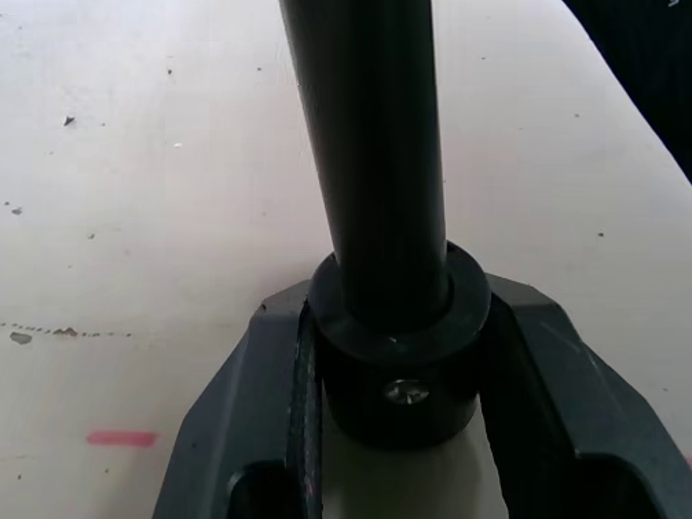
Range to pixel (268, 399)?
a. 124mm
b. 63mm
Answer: b.
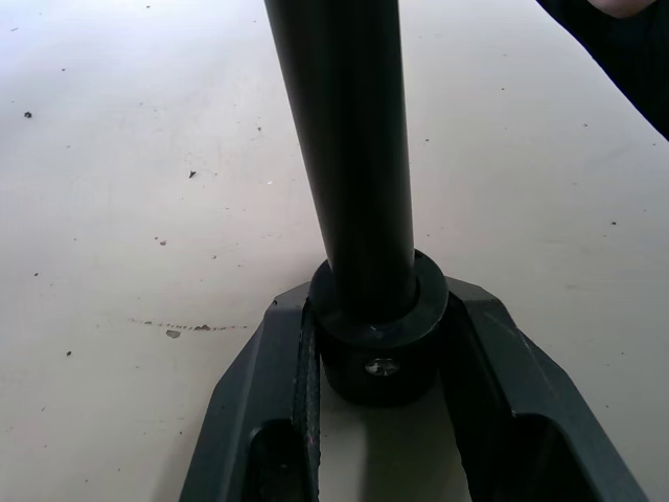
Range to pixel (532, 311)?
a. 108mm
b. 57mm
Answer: a.
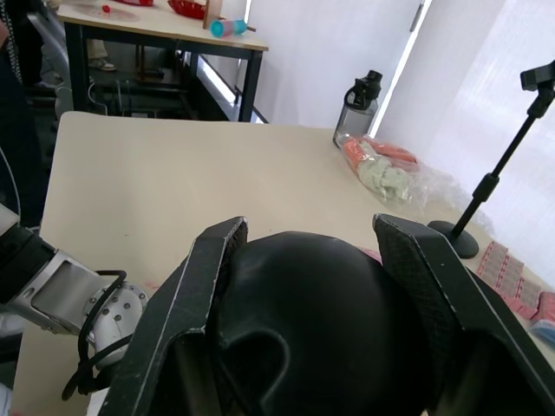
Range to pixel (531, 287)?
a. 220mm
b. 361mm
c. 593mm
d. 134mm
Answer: c.
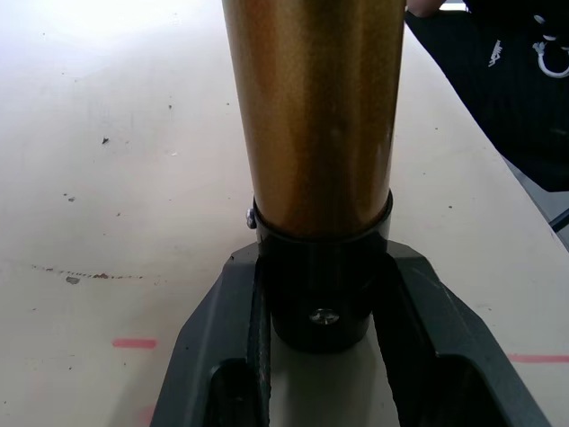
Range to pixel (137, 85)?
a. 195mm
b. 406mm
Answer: a.
